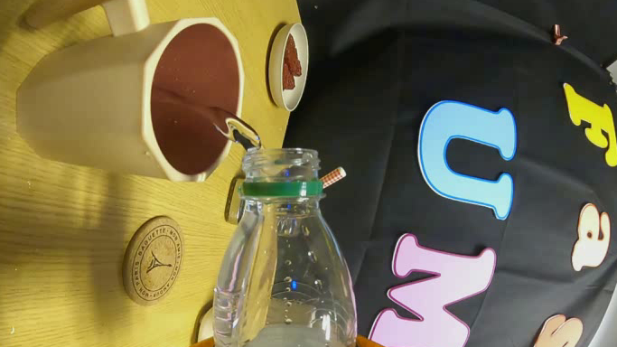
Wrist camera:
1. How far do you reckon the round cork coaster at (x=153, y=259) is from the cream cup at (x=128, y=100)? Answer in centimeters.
23.3
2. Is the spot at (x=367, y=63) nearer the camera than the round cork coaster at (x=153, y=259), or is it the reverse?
round cork coaster at (x=153, y=259)
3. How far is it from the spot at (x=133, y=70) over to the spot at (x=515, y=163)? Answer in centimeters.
86.5
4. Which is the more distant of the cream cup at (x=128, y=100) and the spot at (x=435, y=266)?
spot at (x=435, y=266)
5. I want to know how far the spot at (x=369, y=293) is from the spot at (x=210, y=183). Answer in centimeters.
50.4
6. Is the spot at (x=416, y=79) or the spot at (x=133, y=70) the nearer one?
spot at (x=133, y=70)
